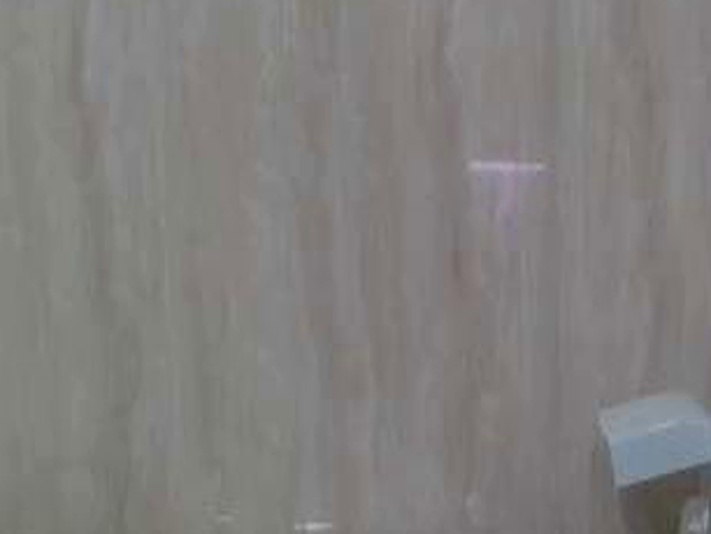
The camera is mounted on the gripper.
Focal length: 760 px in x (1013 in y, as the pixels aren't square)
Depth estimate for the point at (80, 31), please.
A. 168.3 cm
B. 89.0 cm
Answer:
B
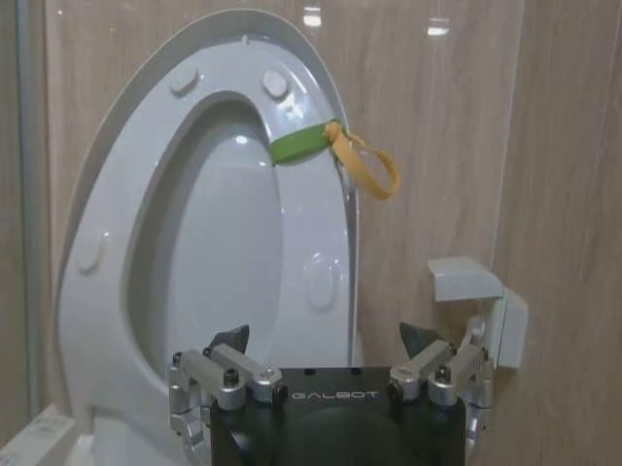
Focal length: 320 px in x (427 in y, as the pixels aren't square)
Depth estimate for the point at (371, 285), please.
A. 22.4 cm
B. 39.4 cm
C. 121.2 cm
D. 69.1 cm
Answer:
D
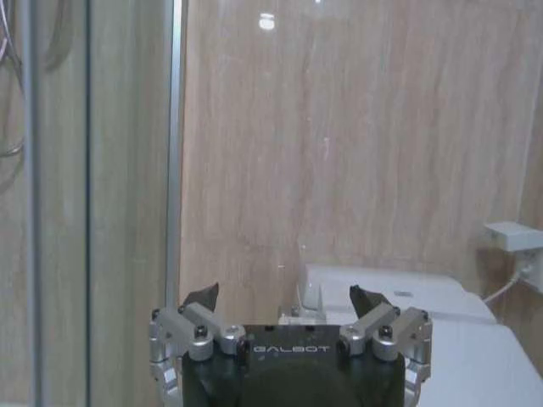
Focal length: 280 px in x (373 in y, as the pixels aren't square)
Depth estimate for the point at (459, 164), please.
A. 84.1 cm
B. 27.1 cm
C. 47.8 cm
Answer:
A
